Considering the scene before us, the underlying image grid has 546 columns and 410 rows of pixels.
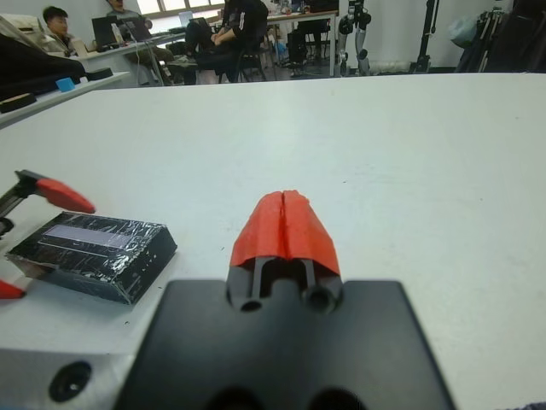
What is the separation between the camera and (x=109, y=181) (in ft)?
1.021

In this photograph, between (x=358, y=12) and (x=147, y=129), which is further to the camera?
(x=358, y=12)

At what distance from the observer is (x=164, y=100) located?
60.4 centimetres

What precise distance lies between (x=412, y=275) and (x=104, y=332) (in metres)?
0.194

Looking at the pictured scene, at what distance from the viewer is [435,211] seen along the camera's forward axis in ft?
0.671

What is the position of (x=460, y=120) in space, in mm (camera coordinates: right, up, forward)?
(237, 133, 335)

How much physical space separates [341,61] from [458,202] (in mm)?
3198

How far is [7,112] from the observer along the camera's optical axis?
2.486 ft

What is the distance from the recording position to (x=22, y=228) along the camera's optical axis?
0.253 meters

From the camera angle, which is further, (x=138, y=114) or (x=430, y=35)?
(x=430, y=35)

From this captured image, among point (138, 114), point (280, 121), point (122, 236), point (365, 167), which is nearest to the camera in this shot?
point (122, 236)

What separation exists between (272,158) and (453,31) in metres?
3.356

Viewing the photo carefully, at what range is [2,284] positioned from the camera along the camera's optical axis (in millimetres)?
178

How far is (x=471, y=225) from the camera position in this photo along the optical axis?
189 mm

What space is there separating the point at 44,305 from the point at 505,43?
2.105 meters

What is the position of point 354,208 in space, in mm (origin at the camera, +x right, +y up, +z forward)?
(63, 11, 218)

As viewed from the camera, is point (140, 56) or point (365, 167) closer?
point (365, 167)

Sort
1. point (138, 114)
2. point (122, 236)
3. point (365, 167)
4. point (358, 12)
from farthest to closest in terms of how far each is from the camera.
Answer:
point (358, 12) → point (138, 114) → point (365, 167) → point (122, 236)

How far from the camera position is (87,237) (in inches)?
7.34

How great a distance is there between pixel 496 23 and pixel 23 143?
3.027 metres

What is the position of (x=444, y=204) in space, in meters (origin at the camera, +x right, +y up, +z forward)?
(0.134, 0.014, 0.209)

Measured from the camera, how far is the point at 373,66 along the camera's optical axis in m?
2.988

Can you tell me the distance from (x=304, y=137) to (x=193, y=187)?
0.165 meters
